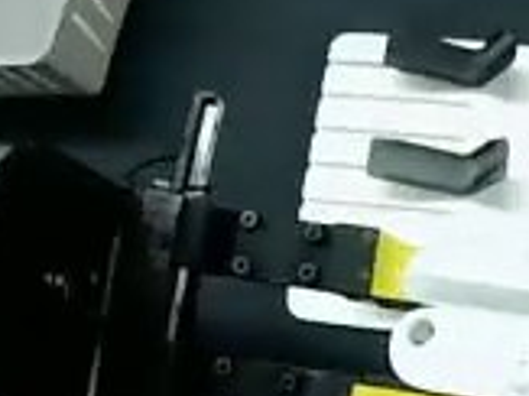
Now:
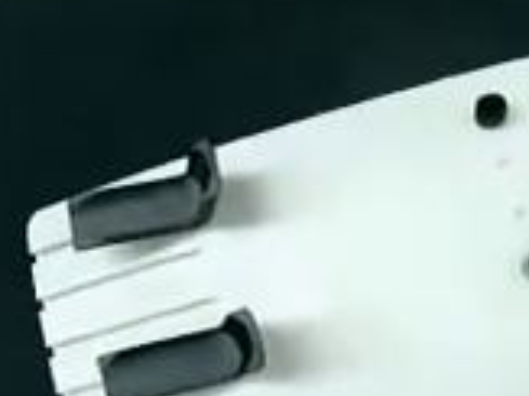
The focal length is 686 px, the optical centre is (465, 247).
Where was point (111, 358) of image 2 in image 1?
[386, 142]
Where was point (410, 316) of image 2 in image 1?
out of view
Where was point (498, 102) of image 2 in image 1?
out of view
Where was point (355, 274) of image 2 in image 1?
out of view
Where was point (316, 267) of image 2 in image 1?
out of view
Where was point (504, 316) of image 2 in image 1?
out of view
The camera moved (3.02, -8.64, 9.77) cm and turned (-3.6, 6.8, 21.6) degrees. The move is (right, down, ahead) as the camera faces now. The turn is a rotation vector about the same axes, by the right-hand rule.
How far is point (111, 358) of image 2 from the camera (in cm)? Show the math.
In image 1: (386, 142)
Lens distortion: too large to triangulate
Estimated depth ≈ 21.8 cm
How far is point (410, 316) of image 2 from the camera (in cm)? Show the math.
In image 1: out of view, so can't triangulate
Estimated depth ≈ 24.8 cm
